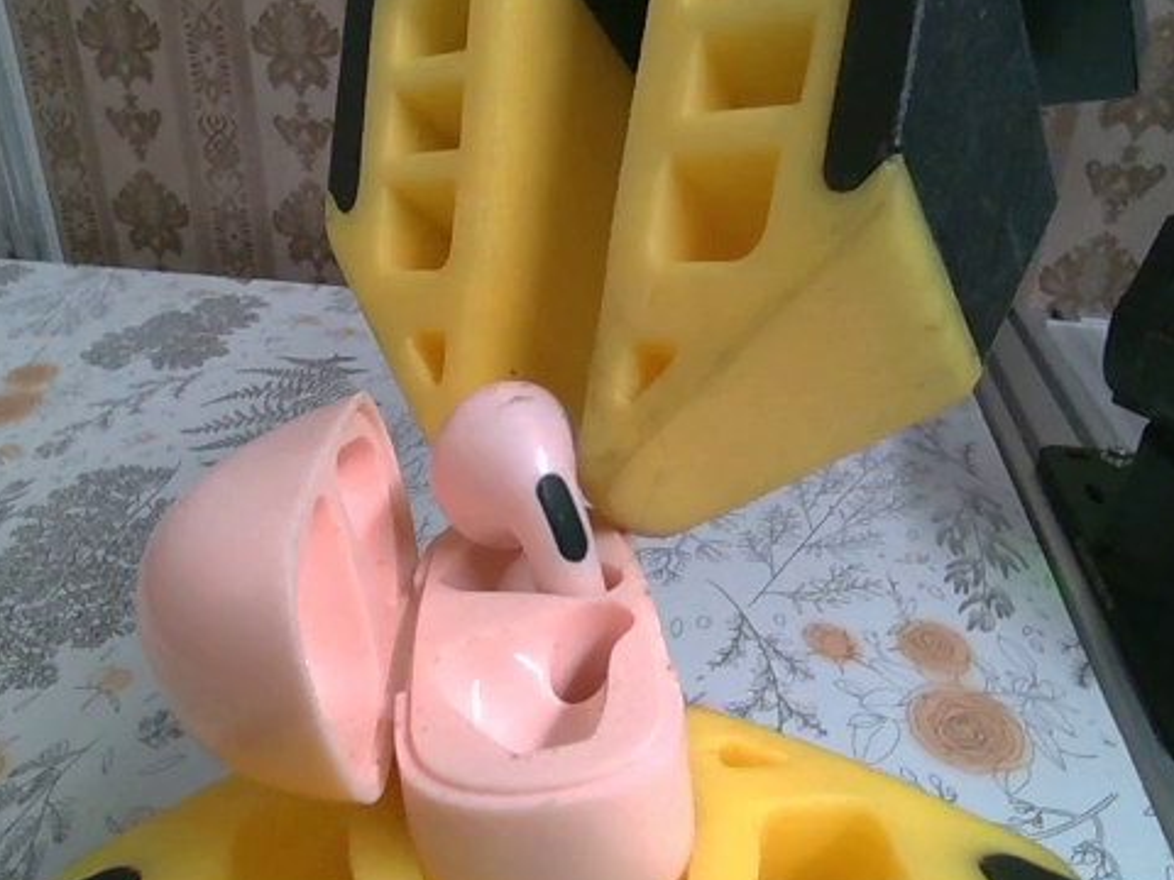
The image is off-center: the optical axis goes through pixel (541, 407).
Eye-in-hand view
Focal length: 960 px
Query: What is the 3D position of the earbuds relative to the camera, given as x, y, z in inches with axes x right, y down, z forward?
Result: (-0.1, 0.3, 3.2)
